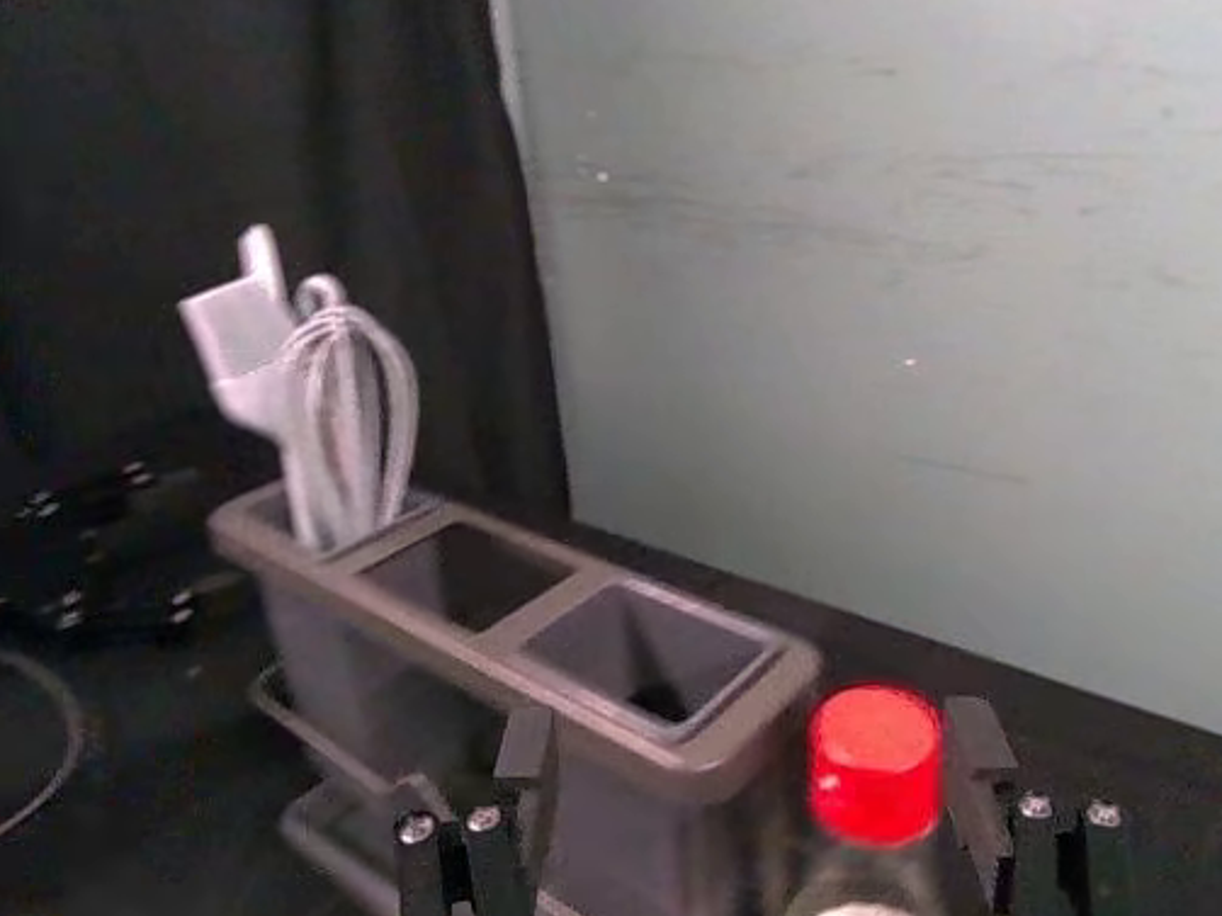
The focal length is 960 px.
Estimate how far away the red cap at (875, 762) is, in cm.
21.3
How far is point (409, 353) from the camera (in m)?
1.001
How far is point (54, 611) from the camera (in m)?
0.404
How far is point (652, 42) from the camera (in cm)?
84.7
